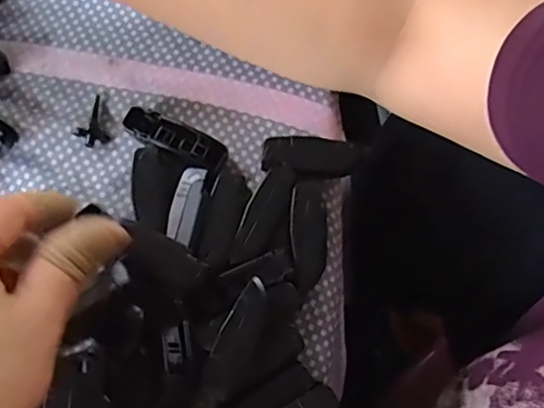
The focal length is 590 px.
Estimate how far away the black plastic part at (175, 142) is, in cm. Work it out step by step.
Endpoints: (125, 115), (225, 160)
True span: about 5.8 cm
Span in the image = sqrt((225 - 125)^2 + (160 - 115)^2) = 110 px
Distance = focal length * true span / span in the image = 590 * 5.8 / 110 = 31.1 cm
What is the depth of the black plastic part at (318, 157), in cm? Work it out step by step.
Endpoints: (262, 149), (359, 161)
True span: about 5.1 cm
Span in the image = sqrt((359 - 262)^2 + (161 - 149)^2) = 98 px
Distance = focal length * true span / span in the image = 590 * 5.1 / 98 = 30.7 cm
